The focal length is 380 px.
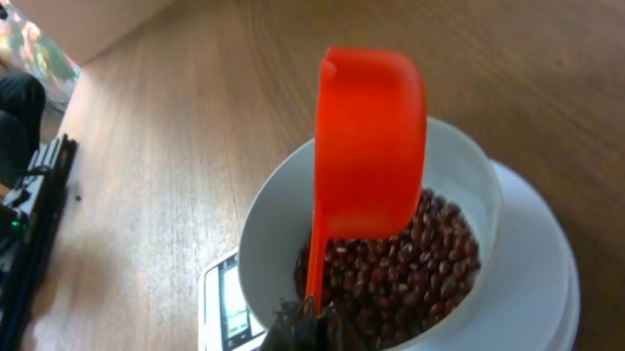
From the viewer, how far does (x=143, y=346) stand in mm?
292

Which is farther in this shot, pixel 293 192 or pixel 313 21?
pixel 313 21

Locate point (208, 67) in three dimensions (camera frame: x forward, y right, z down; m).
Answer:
(0.547, -0.147, -0.152)

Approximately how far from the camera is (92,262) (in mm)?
391

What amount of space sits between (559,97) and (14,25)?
2.863m

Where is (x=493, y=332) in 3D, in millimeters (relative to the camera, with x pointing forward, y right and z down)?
(157, 76, 66)

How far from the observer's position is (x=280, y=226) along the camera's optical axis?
0.677 feet

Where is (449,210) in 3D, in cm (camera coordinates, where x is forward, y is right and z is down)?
(19.1, 6.9, 1.8)

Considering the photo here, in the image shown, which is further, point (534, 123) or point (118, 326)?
point (118, 326)

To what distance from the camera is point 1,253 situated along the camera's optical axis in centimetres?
42.2

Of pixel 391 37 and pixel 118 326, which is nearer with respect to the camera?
pixel 118 326

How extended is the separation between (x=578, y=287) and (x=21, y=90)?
2024 mm

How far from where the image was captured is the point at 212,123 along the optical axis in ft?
1.478

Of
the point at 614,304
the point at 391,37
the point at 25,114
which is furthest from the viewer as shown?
the point at 25,114

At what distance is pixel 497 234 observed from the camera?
13.4cm

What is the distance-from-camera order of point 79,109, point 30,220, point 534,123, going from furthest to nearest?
point 79,109, point 30,220, point 534,123

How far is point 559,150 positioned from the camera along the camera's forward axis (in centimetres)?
23.5

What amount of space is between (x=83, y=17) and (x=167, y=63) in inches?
13.93

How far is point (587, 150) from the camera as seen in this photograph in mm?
227

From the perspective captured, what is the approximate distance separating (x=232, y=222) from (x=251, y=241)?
145 millimetres

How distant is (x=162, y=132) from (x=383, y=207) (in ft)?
1.460

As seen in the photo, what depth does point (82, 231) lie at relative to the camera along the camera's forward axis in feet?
1.439

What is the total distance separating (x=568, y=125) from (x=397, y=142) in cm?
20.2
